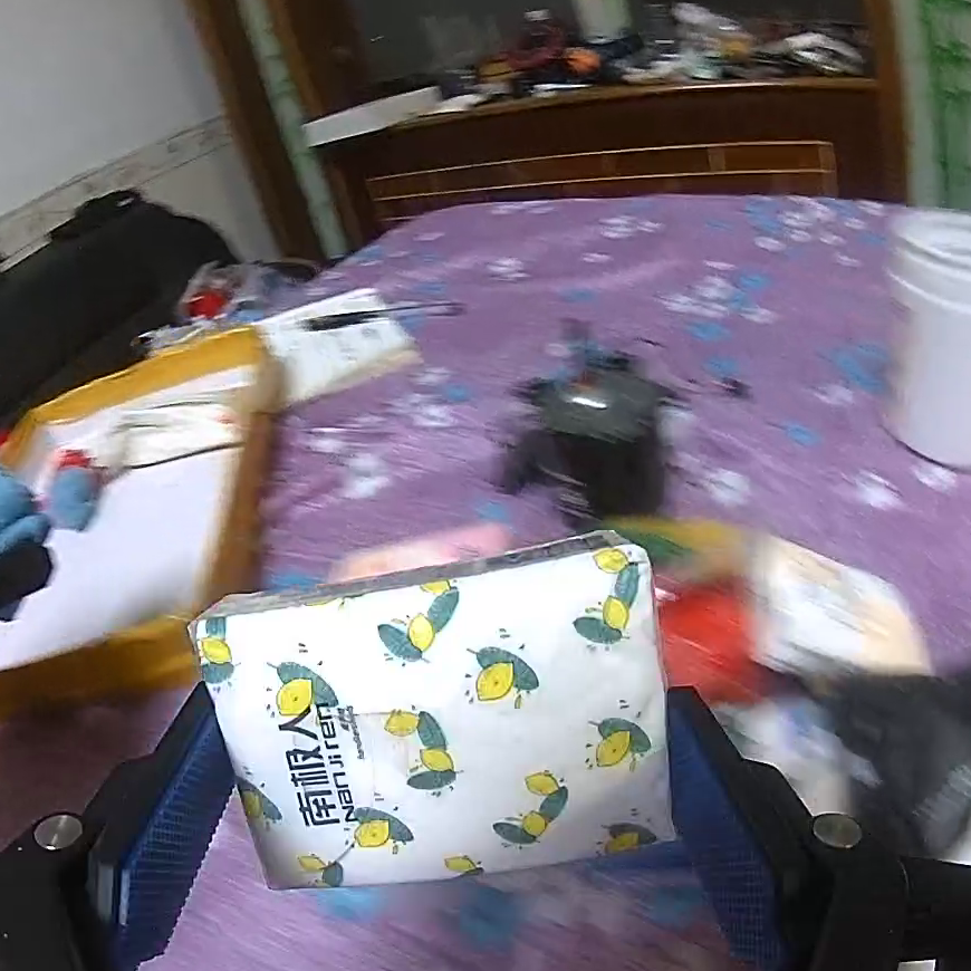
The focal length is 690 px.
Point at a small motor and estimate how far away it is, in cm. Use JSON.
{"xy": [594, 436], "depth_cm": 27.3}
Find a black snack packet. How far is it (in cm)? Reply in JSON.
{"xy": [935, 739], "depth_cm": 14.3}
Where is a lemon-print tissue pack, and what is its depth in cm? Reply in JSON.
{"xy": [464, 719], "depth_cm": 9.8}
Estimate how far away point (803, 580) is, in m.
0.200
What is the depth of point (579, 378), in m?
0.301
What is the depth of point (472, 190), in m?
1.299
